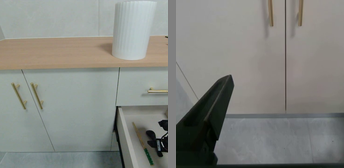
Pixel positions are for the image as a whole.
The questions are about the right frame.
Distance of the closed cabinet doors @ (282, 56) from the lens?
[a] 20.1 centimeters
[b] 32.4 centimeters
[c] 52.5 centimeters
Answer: c
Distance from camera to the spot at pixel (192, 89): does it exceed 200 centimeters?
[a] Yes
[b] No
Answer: b
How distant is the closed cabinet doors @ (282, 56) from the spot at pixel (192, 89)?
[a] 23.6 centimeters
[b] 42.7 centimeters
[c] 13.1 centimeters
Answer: b
